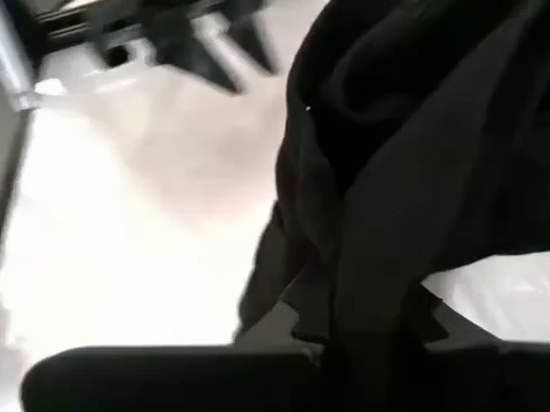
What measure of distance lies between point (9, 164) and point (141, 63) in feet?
0.587

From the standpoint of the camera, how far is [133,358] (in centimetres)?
3.6

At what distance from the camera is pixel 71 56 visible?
49.4 centimetres

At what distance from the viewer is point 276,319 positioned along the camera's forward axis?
6.7cm

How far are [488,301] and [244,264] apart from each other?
17.5cm

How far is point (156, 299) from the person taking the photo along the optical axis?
28.9 centimetres

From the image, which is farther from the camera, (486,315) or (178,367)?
(486,315)

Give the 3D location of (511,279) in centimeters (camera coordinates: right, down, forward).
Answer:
(16.2, 5.1, 23.9)

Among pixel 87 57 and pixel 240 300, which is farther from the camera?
pixel 87 57

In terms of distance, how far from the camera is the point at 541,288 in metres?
0.232

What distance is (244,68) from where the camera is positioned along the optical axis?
1.359 feet

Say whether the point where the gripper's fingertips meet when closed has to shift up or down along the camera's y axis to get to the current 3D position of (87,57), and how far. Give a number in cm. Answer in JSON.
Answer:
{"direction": "up", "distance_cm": 20.5}

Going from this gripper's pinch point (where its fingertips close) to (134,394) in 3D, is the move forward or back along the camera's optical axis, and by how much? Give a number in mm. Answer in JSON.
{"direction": "back", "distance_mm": 72}

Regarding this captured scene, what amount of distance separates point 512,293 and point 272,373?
10.22 inches

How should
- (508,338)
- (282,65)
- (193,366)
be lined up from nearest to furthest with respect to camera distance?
1. (193,366)
2. (508,338)
3. (282,65)

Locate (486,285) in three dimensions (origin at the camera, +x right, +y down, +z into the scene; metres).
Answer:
(0.145, 0.055, 0.241)

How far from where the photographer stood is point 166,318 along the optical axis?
0.279 metres

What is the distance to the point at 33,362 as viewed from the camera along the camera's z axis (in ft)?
0.941

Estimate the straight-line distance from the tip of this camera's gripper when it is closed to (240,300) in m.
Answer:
0.178

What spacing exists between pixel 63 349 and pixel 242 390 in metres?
0.307

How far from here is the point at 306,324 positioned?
65 millimetres

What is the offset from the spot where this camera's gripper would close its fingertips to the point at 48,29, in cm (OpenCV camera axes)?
(-30.2, -24.0, 38.0)

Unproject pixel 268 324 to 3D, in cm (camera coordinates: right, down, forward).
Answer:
(-0.1, 2.1, 6.6)

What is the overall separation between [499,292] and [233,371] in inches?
10.22

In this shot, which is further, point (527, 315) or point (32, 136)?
point (32, 136)

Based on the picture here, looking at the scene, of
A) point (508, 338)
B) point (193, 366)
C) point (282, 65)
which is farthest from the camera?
point (282, 65)

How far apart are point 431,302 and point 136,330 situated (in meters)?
0.256
